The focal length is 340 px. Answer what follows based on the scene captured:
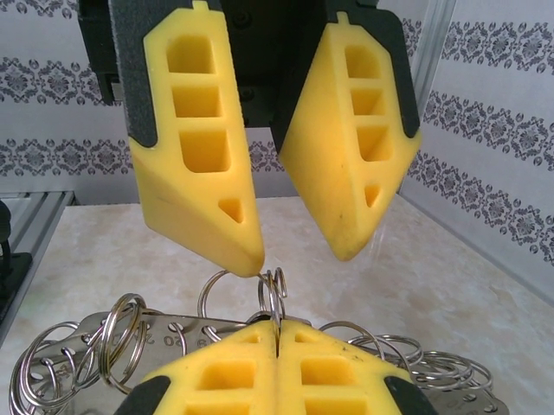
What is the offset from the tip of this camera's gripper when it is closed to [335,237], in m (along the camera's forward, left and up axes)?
(0.007, -0.016, 0.028)

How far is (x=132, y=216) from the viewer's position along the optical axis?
60.1 cm

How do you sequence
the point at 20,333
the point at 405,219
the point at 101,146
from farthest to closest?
the point at 405,219, the point at 101,146, the point at 20,333

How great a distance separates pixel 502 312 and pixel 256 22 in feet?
1.738

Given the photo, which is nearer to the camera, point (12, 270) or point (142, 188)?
point (142, 188)

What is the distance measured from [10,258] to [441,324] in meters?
0.578

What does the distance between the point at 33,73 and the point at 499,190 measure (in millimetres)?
828

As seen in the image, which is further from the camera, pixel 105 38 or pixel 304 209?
pixel 304 209

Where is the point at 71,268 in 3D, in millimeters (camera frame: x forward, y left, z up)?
(463, 283, -79)

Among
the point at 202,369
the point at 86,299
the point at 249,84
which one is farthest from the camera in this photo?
the point at 86,299

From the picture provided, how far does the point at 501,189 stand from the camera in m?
0.612

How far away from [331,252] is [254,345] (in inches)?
19.68

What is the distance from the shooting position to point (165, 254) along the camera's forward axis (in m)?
0.514

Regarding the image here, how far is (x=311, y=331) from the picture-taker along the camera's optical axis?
0.083m

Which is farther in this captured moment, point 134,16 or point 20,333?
point 20,333

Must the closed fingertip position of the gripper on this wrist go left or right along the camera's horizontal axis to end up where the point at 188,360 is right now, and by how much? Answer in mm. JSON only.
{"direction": "left", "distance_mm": 19}

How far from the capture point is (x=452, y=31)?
69.4 cm

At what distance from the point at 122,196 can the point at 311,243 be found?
1.305 feet

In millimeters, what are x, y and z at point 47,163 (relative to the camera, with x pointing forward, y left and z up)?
(621, 424, 87)

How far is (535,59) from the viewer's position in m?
0.549

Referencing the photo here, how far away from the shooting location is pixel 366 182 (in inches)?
3.53

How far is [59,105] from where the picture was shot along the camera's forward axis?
58.3 centimetres

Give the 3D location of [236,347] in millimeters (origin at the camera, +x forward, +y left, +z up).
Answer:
(75, 9, -30)

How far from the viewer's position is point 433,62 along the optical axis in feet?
2.408

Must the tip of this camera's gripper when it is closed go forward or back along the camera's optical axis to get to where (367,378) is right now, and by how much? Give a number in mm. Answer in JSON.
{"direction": "back", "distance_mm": 30}

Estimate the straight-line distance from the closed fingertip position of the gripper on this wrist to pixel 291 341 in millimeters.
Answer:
17

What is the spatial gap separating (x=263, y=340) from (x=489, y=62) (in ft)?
2.423
